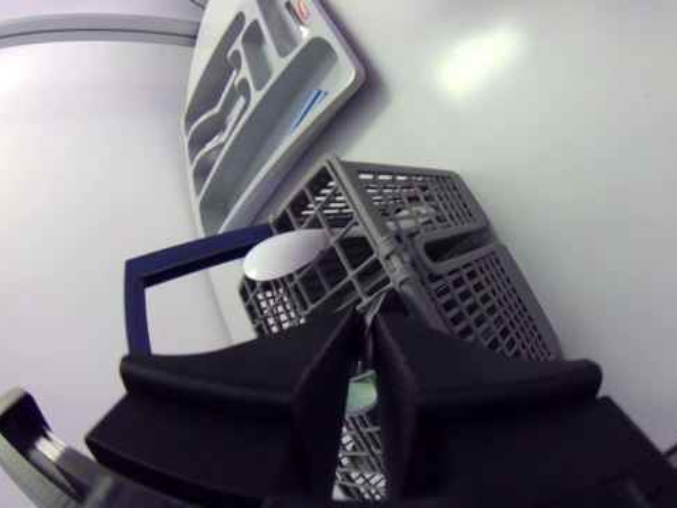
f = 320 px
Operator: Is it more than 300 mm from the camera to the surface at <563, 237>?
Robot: nope
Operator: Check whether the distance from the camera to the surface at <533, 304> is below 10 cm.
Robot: nope
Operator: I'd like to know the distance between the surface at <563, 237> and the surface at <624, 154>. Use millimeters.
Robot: 68
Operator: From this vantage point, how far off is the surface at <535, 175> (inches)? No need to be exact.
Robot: 7
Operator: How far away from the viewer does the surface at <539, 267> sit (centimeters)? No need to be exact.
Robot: 18
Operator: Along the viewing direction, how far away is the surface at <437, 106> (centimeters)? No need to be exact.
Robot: 21
